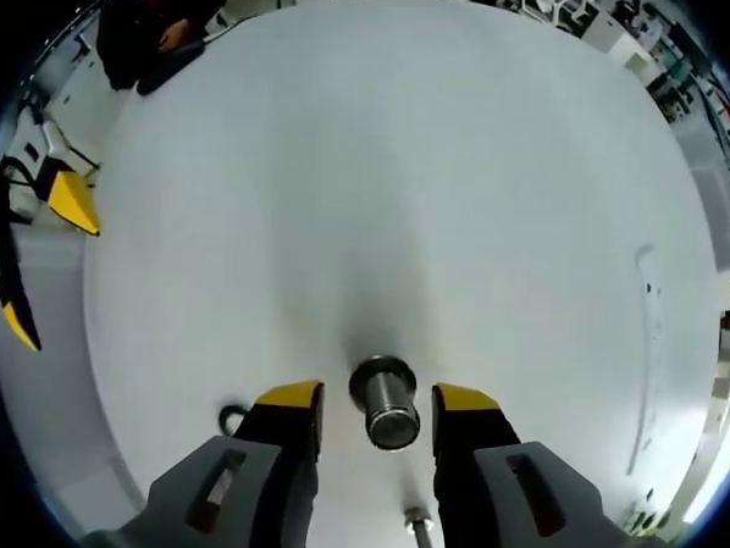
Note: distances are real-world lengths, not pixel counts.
distance from pixel x=308, y=308 to pixel x=300, y=317 - 0.7 centimetres.
pixel x=275, y=444-pixel x=293, y=187 closer to camera - Pixel x=275, y=444.
pixel x=531, y=215 distance from lens - 15.6 centimetres.
pixel x=321, y=284 depth (from camera) - 15.1 centimetres.
depth reading for pixel x=308, y=308 - 14.9 centimetres.
